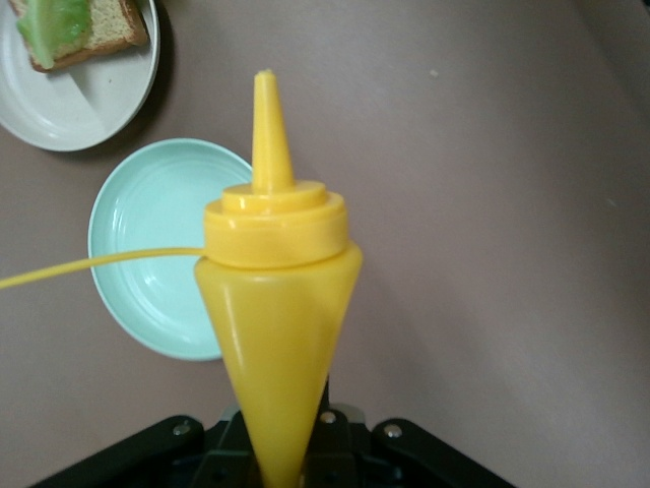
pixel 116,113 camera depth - 37.0cm
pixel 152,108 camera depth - 37.0cm
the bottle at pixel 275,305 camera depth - 8.1cm
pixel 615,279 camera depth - 31.7cm
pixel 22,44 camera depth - 38.1cm
